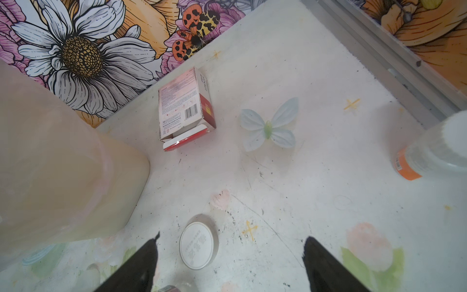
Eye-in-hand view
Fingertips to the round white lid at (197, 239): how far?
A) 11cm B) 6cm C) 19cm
C
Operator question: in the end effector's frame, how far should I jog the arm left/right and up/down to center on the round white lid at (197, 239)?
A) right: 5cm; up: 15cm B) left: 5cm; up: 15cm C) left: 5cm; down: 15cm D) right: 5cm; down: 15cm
C
